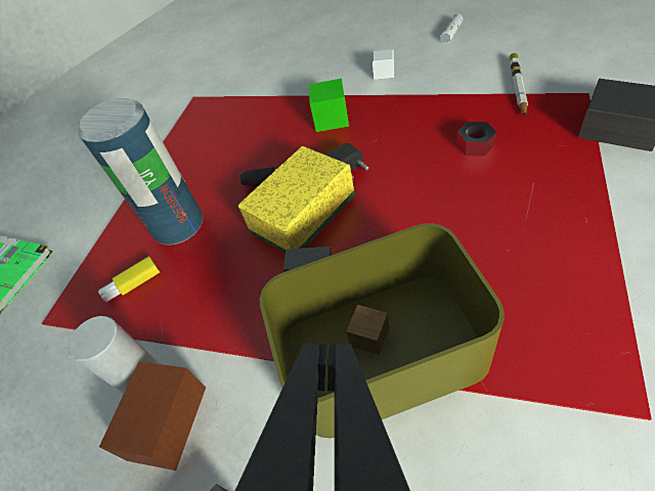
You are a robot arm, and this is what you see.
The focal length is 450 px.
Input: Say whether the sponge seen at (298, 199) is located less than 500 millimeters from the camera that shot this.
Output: yes
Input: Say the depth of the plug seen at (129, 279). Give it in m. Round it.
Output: 0.41 meters or so.
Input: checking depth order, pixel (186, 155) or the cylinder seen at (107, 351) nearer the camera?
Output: The cylinder seen at (107, 351).
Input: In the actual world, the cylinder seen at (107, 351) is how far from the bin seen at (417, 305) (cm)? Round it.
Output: About 22 centimeters.
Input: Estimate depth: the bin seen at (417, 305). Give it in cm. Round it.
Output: The depth is 35 centimeters.
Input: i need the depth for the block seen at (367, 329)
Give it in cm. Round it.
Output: Depth: 32 centimeters.
